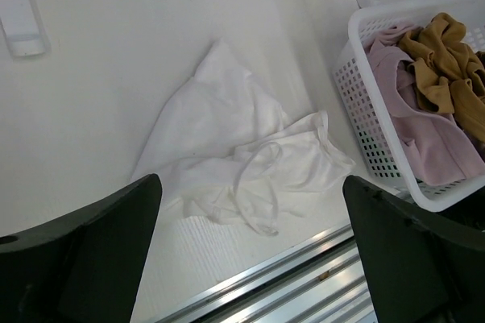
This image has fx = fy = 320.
With the gripper as reference, the pink garment at (x=443, y=157) sits to the right.
The axial distance from the jaws to the pink garment at (x=443, y=157) is 5.8 inches.
In the gripper's forward direction, the gap from the tips to the mustard garment at (x=461, y=83) measures 8.7 inches.
To grasp the mustard garment at (x=461, y=83), the jaws have to slide right.
